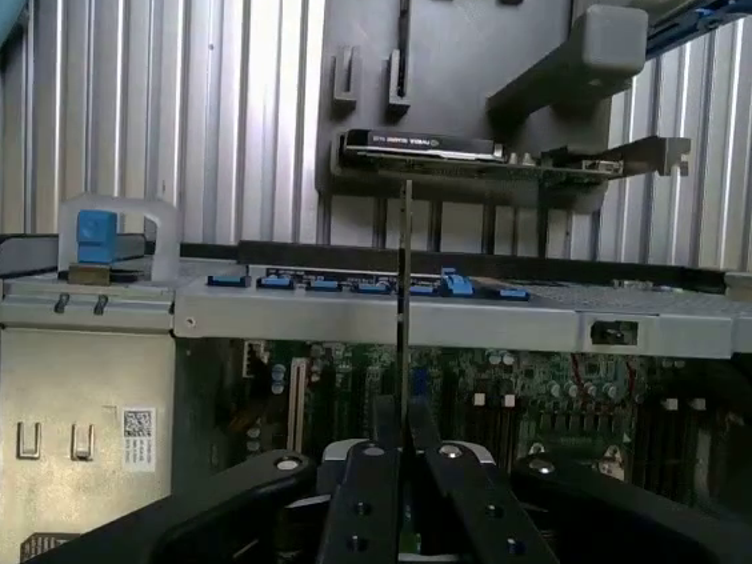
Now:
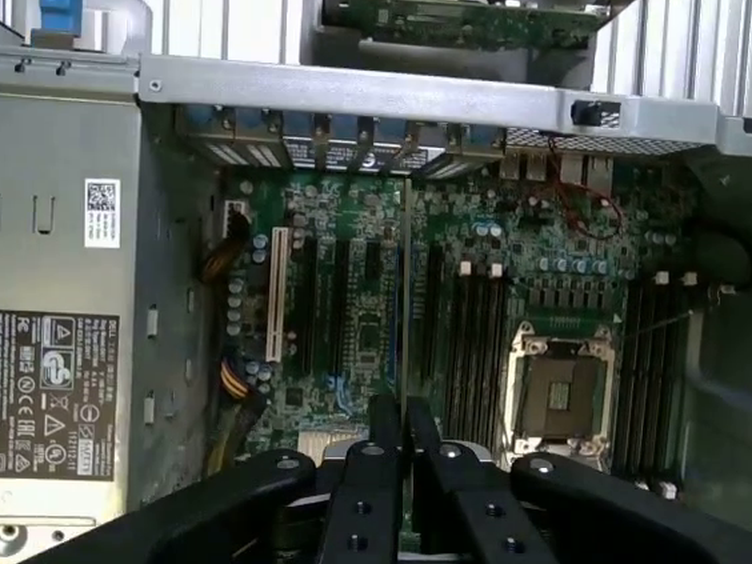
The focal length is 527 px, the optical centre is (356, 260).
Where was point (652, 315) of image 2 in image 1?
[661, 439]
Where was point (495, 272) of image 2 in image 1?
[508, 402]
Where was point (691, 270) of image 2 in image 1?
[699, 396]
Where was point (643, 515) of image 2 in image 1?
on the gripper
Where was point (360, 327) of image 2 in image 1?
hidden
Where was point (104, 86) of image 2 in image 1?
[140, 322]
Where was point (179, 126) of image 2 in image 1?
hidden
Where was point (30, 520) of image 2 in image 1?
out of view
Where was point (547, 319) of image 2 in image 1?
[558, 440]
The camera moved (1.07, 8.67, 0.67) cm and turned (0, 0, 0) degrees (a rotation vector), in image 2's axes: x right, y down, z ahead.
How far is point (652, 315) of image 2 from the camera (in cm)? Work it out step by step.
Same point in image 1: (661, 439)
Lens distortion: small
Without the rotation = (661, 439) rotated by (0, 0, 0) degrees = (661, 439)
Disparity in y = 439 - 315 = 124 px
Pixels from centre = 439 - 260 = 179 px
Depth = (focal length * move down - pixels from centre * move ahead) / disparity = (527 * 8.67 - 179 * 0.67) / 124 = (4569.09 - 119.93) / 124 = 4449.16 / 124 = 35.9 cm
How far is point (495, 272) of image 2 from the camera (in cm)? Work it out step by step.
Same point in image 1: (508, 402)
Lens distortion: small
Without the rotation = (508, 402) rotated by (0, 0, 0) degrees = (508, 402)
Disparity in y = 402 - 272 = 130 px
Pixels from centre = 402 - 260 = 142 px
Depth = (focal length * move down - pixels from centre * move ahead) / disparity = (527 * 8.67 - 142 * 0.67) / 130 = (4569.09 - 95.14) / 130 = 4473.95 / 130 = 34.4 cm
